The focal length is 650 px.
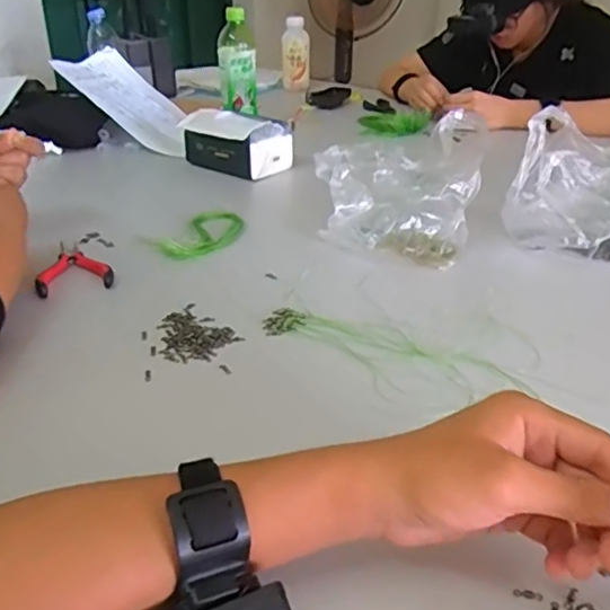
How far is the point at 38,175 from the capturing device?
3.543 ft

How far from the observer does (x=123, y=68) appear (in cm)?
123.3

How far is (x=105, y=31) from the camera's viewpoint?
52.11 inches

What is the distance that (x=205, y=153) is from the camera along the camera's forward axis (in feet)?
3.310

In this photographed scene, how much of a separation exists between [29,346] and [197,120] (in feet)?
1.840

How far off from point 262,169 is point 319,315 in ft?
1.329

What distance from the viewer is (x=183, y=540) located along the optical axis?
303mm

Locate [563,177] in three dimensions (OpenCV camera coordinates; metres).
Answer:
(0.279, -0.138, 0.701)

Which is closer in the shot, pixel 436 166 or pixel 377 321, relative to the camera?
pixel 377 321

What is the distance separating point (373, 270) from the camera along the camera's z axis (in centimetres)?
68.1

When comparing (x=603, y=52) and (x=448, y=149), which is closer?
(x=448, y=149)

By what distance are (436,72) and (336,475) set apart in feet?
4.350

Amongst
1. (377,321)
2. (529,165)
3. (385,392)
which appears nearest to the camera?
(385,392)

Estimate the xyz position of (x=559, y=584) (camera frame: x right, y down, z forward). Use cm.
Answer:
(13.8, 15.1, 35.3)

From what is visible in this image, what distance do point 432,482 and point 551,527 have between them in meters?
0.083

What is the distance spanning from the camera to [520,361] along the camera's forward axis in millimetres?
542

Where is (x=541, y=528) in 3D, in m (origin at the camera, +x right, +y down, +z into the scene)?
(0.126, 0.119, 0.348)

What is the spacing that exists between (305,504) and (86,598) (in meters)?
0.109

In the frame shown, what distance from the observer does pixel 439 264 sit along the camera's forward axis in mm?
685

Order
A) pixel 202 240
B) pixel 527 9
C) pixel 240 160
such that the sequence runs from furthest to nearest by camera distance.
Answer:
pixel 527 9 → pixel 240 160 → pixel 202 240

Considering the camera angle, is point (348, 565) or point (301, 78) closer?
point (348, 565)

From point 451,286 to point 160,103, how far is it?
0.831 metres

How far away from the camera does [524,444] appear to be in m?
0.324
